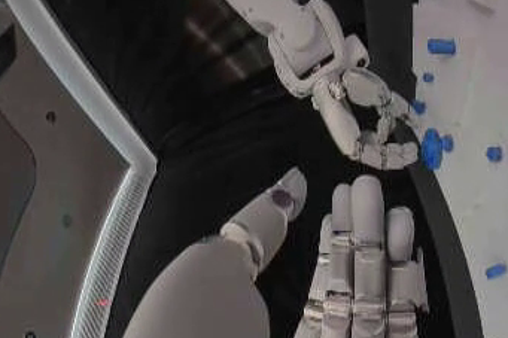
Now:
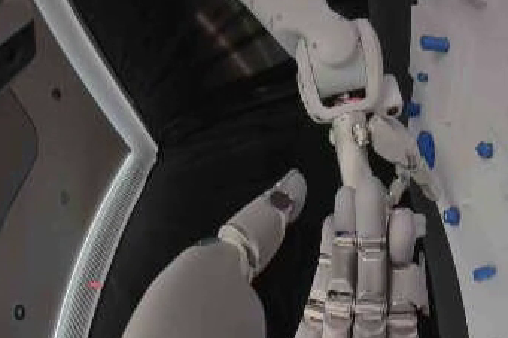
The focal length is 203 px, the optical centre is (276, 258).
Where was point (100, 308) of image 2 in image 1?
[110, 326]
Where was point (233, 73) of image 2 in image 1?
[227, 78]
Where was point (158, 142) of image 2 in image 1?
[157, 154]
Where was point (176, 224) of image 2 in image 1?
[180, 235]
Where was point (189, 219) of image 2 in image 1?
[193, 230]
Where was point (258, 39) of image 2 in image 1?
[249, 42]
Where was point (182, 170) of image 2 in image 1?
[182, 180]
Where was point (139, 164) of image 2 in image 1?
[139, 179]
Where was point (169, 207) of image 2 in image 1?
[171, 219]
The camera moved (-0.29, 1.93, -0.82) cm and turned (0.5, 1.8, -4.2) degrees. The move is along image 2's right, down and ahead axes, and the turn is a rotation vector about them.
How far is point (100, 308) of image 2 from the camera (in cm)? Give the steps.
Same point in image 1: (110, 326)
Lens distortion: too large to triangulate
Depth by eye ≈ 98.3 cm
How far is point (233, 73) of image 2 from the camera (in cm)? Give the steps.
Same point in image 1: (227, 78)
Lens distortion: too large to triangulate
Depth by eye ≈ 106.0 cm
